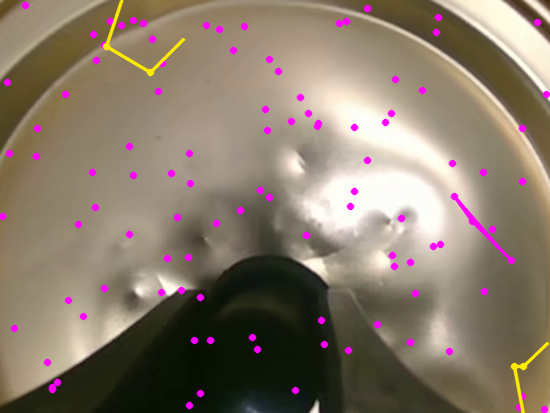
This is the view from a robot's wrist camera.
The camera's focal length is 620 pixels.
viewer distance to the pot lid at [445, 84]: 0.13 m.
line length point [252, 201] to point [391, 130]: 0.03 m.
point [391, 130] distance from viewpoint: 0.13 m.
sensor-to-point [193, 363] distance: 0.12 m.
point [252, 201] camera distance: 0.14 m.
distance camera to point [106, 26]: 0.13 m.
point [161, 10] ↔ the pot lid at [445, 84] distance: 0.06 m.
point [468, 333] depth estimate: 0.14 m.
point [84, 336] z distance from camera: 0.15 m.
